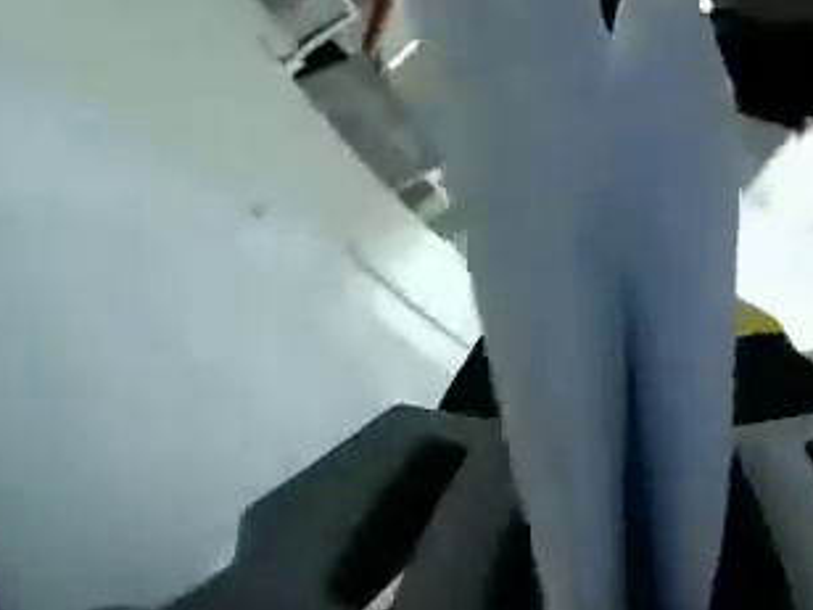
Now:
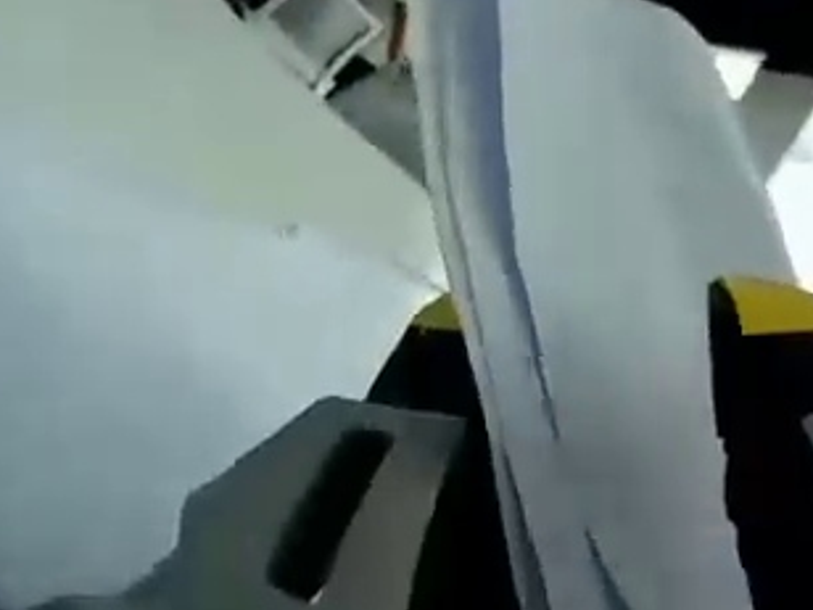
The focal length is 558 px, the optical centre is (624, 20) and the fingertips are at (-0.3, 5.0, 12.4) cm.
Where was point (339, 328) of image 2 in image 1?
[299, 318]
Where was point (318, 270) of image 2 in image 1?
[282, 256]
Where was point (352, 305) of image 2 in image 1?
[311, 296]
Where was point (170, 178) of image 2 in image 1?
[151, 148]
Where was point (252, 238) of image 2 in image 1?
[224, 218]
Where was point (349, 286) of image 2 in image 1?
[309, 276]
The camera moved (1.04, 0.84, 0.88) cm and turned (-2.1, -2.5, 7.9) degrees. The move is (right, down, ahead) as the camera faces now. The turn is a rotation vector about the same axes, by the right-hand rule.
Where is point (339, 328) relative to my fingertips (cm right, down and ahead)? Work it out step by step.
Same point in image 1: (299, 318)
Lens distortion: too large to triangulate
Estimated depth ≈ 22.3 cm
Right of the camera ≈ -14.4 cm
Down from the camera ≈ 15.6 cm
Offset = (right, down, depth) − fingertips = (-14.4, 15.6, 22.3) − (-0.3, 5.0, 12.4) = (-14.1, 10.6, 9.9) cm
Is that point where the fingertips would close? no
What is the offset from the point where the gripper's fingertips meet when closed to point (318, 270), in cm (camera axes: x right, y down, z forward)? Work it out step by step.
Same point in image 1: (282, 256)
Lens distortion: too large to triangulate
Estimated depth ≈ 26.8 cm
Right of the camera ≈ -18.0 cm
Down from the camera ≈ 14.7 cm
Offset = (right, down, depth) − fingertips = (-18.0, 14.7, 26.8) − (-0.3, 5.0, 12.4) = (-17.7, 9.7, 14.4) cm
Is that point where the fingertips would close? no
